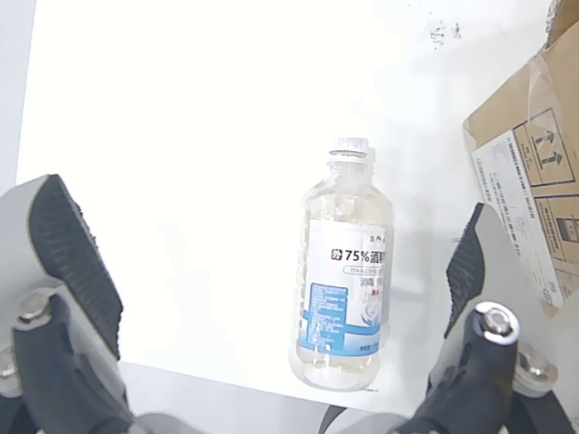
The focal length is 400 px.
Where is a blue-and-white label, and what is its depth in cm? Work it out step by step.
Position in the image: (346, 256)
Edges: (338, 355), (349, 223)
Apparent span = sqrt((349 - 338)**2 + (355 - 223)**2) = 132 px
Actual span ~ 8.9 cm
Depth = focal length * actual span / apparent span = 400 * 8.9 / 132 = 27.0 cm
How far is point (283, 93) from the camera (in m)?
0.349
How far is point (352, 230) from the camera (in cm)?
27.1
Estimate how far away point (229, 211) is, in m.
0.355
